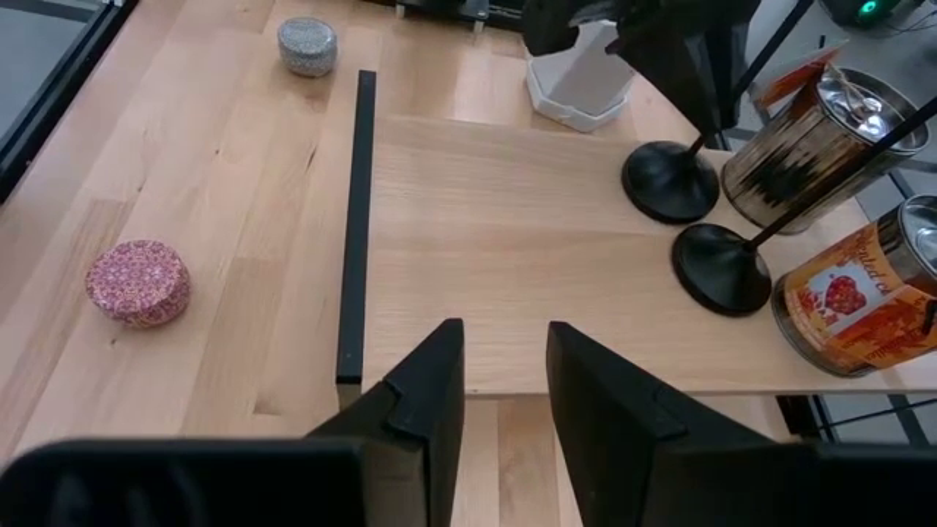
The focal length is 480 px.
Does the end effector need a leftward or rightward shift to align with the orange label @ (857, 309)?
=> Right.
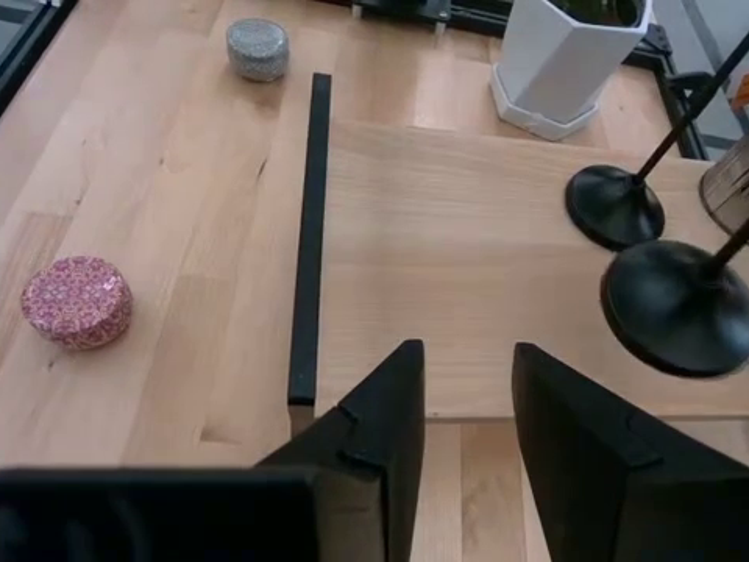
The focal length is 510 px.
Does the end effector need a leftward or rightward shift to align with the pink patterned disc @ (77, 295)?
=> Left.
